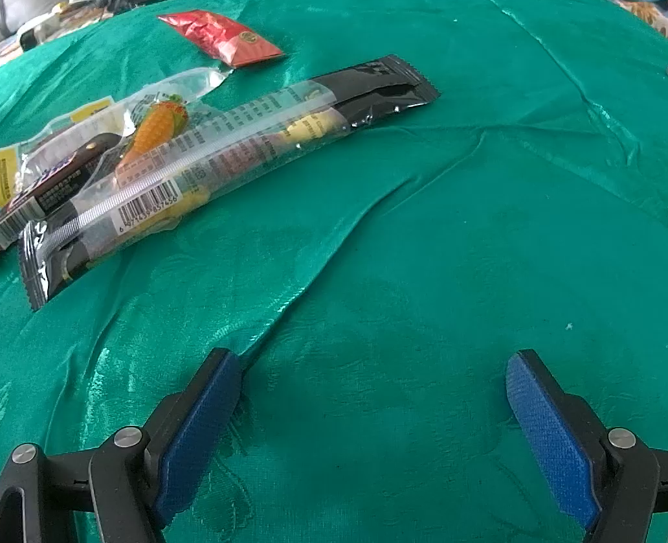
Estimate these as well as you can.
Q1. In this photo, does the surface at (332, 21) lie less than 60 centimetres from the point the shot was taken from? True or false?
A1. True.

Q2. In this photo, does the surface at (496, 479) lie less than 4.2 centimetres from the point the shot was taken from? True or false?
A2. False.

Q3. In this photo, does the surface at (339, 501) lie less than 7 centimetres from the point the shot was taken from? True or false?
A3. False.

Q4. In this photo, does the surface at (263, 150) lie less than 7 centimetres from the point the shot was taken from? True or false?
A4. False.

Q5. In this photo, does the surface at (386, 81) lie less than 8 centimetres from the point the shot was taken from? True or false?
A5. False.

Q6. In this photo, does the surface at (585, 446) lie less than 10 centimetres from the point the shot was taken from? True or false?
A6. True.

